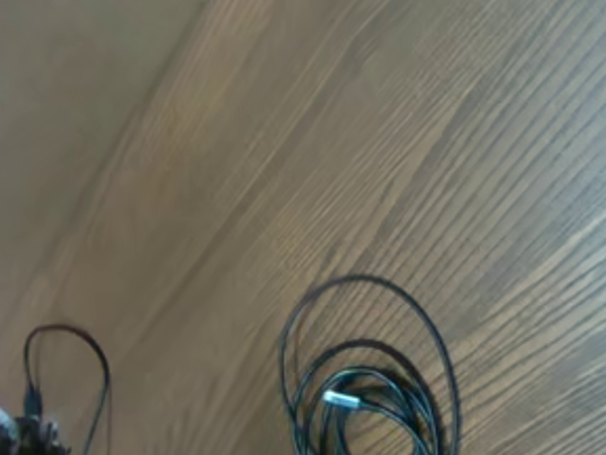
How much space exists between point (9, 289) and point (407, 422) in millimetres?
522

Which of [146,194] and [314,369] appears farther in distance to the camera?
[146,194]

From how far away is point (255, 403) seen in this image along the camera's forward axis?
600mm

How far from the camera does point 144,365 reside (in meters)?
0.698

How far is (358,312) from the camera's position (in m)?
0.525

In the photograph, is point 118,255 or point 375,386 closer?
point 375,386

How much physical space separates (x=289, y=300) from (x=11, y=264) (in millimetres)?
373

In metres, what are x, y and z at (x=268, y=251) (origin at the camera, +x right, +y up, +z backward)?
(-0.027, -0.020, -0.585)

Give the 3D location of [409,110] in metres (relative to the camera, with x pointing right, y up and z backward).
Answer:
(0.078, 0.085, -0.489)

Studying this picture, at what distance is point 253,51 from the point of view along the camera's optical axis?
589 mm

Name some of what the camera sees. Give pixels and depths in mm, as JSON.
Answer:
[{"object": "coil", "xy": [367, 413], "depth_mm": 523}]

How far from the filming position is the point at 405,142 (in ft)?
1.616

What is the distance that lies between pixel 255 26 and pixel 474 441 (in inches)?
14.80

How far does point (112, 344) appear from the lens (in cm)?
73.0

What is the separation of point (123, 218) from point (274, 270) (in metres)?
0.209

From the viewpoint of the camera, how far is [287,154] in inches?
22.35

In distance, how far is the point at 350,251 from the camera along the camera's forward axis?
0.528 meters

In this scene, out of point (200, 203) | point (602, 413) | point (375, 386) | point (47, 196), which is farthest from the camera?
point (47, 196)
